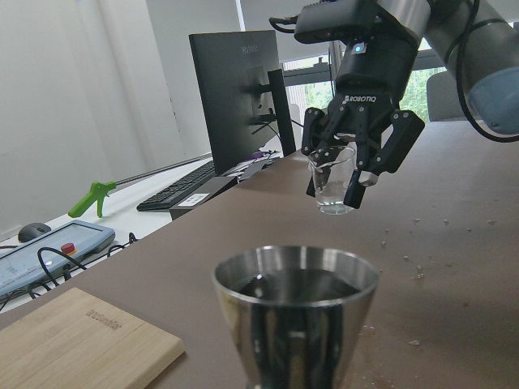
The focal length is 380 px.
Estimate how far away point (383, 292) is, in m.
0.437
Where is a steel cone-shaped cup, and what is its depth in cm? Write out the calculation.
Pixel: (271, 315)
Opposite edges: (225, 317), (364, 317)
Apparent size = 364 − 225 = 139 px
Physical size ≈ 5.2 cm
Distance = focal length × physical size / apparent size = 380 × 5.2 / 139 = 14.2 cm
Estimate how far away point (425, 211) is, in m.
0.604
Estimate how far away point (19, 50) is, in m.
2.209
